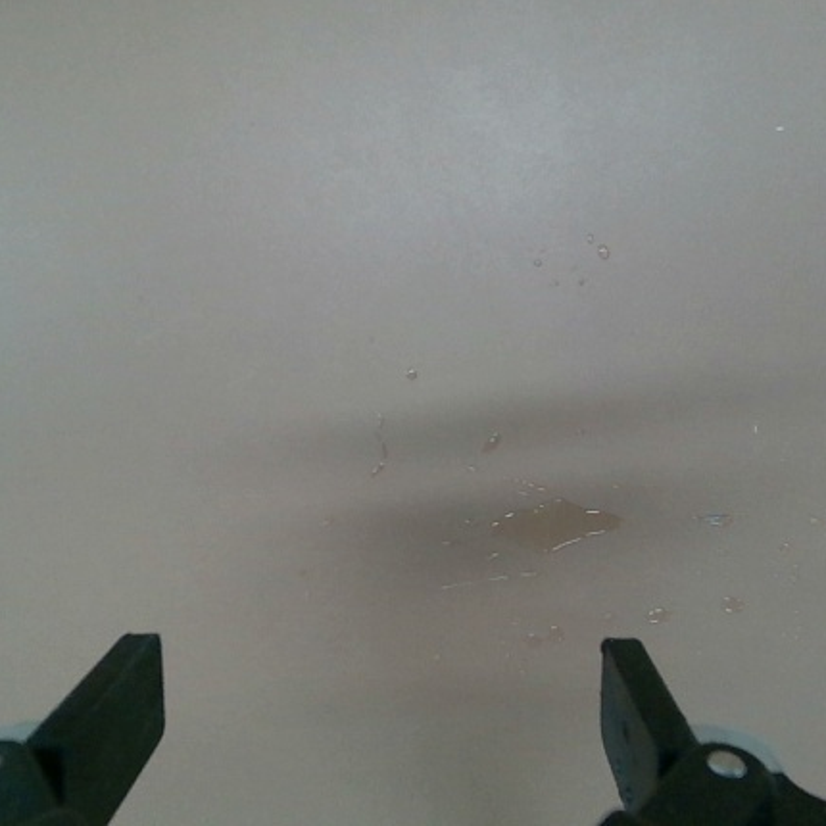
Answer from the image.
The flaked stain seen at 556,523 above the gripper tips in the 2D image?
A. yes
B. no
A.

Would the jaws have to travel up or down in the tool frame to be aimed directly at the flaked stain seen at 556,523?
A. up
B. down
B.

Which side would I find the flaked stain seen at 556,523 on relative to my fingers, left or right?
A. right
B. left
A.

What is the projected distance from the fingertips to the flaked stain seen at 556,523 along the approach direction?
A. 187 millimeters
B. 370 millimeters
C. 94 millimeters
B.

